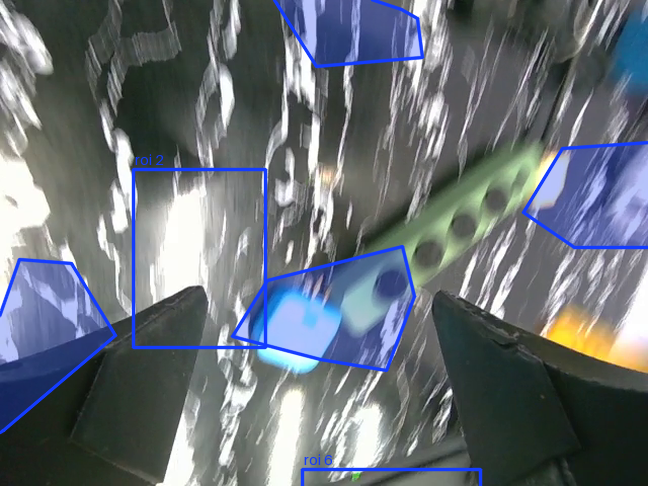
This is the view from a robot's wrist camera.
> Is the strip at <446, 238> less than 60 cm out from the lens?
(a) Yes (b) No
a
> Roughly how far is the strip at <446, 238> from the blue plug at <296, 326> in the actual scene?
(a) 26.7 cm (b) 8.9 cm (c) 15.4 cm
c
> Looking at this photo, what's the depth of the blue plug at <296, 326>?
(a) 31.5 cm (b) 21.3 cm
a
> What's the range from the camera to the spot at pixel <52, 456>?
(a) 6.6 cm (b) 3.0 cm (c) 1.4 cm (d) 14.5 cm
a
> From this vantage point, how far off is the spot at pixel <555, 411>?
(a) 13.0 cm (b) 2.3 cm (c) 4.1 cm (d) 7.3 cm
d
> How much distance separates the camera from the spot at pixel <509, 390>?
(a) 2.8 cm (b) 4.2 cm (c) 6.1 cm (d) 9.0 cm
d
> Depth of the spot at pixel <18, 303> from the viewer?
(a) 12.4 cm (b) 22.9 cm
b
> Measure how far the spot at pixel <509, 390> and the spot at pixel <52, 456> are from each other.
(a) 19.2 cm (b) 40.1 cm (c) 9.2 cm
c
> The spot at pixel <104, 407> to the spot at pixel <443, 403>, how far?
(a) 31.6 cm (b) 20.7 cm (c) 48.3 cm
c
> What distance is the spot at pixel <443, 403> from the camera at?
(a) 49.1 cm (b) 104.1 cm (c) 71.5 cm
a
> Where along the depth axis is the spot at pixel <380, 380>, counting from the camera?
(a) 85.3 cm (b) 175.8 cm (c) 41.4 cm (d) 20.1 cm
c
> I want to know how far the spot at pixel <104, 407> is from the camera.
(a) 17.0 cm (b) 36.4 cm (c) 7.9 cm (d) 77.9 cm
c
